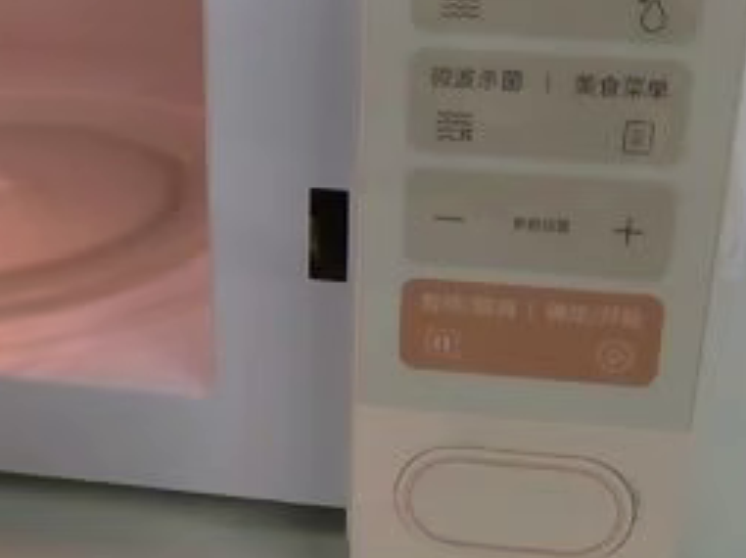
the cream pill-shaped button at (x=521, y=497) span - 0.058 metres
